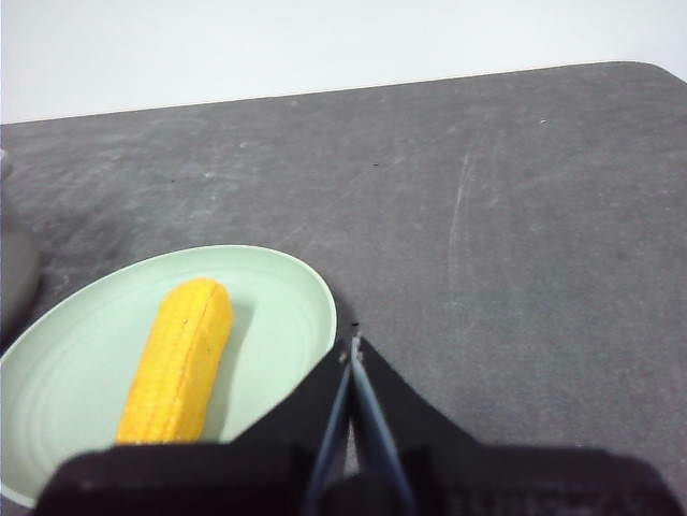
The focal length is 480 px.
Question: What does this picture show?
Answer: A yellow ear of corn lies on a pale green plate on a dark grey table, with a dark gripper in the foreground and part of a grey object at the left edge.

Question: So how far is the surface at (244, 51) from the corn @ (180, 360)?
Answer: 60.9cm.

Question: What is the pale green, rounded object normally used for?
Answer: Holding or serving food

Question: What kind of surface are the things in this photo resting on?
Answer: A dark grey tabletop

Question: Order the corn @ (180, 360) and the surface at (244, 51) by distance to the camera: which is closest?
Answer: The corn @ (180, 360).

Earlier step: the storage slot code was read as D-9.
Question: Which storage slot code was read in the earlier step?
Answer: D-9

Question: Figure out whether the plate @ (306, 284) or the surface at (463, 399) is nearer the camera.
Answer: The surface at (463, 399).

